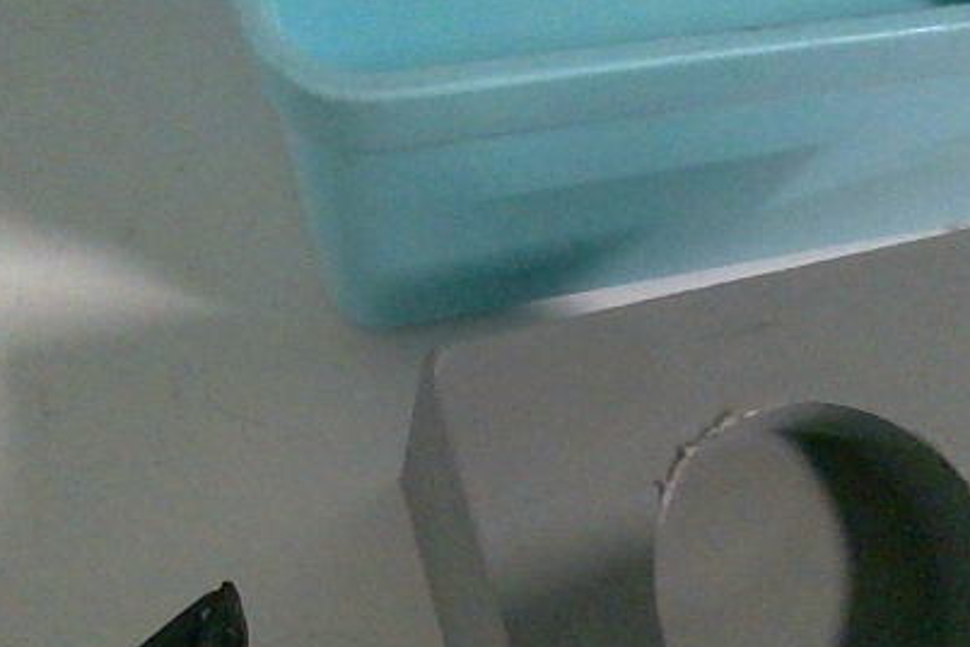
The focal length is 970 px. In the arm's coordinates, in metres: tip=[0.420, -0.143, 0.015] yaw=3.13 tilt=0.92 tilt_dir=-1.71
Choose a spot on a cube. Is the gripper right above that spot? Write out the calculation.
Cube: pixel (556, 556)
Spot straight below the gripper: (579, 623)
Offset right in the picture: about -0.003 m
Offset up in the picture: about 0.008 m
Picture right, in the arm's axes = (cos(yaw), sin(yaw)) = (cos(3.13), sin(3.13)) = (-1.000, 0.012)
Picture up, in the arm's axes = (-sin(yaw), cos(yaw)) = (-0.012, -1.000)
Move = offset right * picture right + offset up * picture up = -0.003 * (-1.000, 0.012) + 0.008 * (-0.012, -1.000) = (0.003, -0.008) m
New position = tip + move = (0.420, -0.143) + (0.003, -0.008) = (0.423, -0.151) m
Distance to move = sqrt(0.003^2 + (-0.008)^2) = 0.009 m
Lined up (within 0.02 m)? 0.009 < 0.02, so yes
